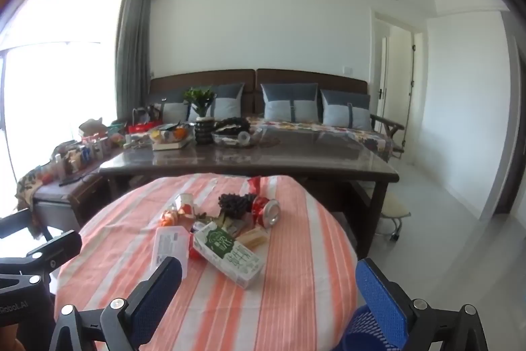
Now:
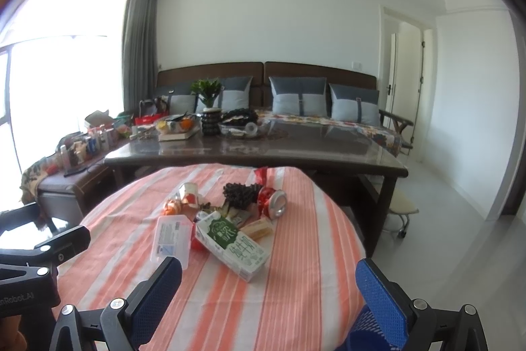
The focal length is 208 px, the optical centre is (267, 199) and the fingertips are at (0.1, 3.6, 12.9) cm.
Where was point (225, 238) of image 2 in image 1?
[222, 247]
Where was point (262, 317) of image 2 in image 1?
[260, 322]
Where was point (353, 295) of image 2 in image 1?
[346, 298]
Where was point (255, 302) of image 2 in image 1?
[253, 307]
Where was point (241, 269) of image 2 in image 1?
[238, 277]
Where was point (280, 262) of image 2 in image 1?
[275, 268]
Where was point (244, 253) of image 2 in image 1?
[240, 262]
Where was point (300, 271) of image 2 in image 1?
[294, 277]
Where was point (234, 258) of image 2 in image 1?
[231, 267]
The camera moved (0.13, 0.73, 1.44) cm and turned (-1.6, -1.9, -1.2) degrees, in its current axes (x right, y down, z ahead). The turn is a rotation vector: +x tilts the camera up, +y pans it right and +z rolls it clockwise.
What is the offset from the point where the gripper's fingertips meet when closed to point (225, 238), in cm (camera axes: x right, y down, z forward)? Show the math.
Match in image 1: (222, 247)
Lens distortion: small
Without the rotation = (222, 247) rotated by (1.6, 1.9, 1.2) degrees = (228, 240)
Shift in x = 228 − 225 = 3 px, too small to triangulate
Depth by eye ≈ 30.3 cm
Right of the camera = (x − centre x) × depth / focal length = (225 − 267) × 30.3 / 208 = -6.1 cm
Down from the camera = (y − centre y) × depth / focal length = (238 − 199) × 30.3 / 208 = 5.7 cm
From the fingertips = (right, down, depth) − fingertips = (-6.1, 5.7, 30.3) − (0.1, 3.6, 12.9) = (-6.2, 2.1, 17.4) cm
If I closed now, would that point be between the fingertips? no
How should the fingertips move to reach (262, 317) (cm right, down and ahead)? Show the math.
Match in image 1: (260, 322)
Lens distortion: too large to triangulate
Depth by eye ≈ 24.6 cm
Right of the camera ≈ -0.6 cm
Down from the camera ≈ 15.8 cm
From the fingertips = (right, down, depth) − fingertips = (-0.6, 15.8, 24.6) − (0.1, 3.6, 12.9) = (-0.7, 12.2, 11.7) cm
If I closed now, would that point be between the fingertips? no
